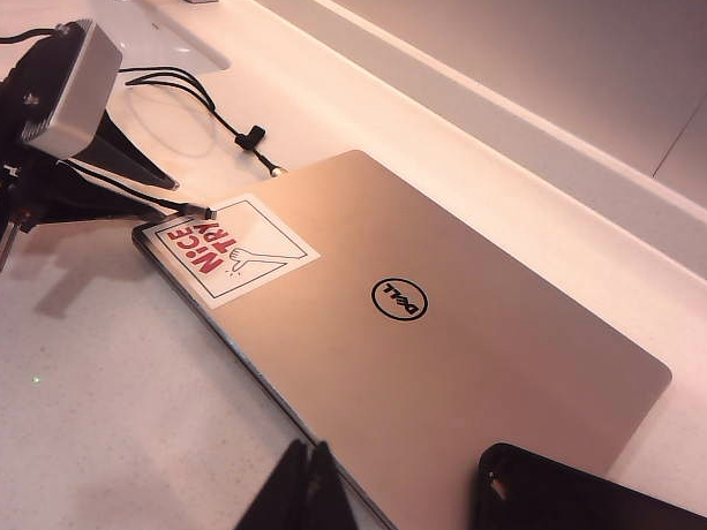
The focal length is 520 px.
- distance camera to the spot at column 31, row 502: 26 centimeters
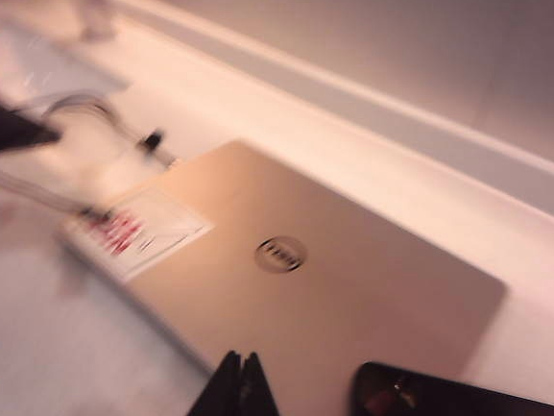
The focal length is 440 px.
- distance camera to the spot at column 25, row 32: 78 centimeters
